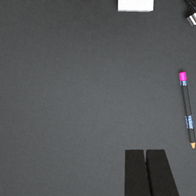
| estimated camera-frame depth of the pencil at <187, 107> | 34.1 centimetres |
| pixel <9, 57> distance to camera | 34.5 centimetres |
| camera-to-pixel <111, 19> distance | 32.6 centimetres |
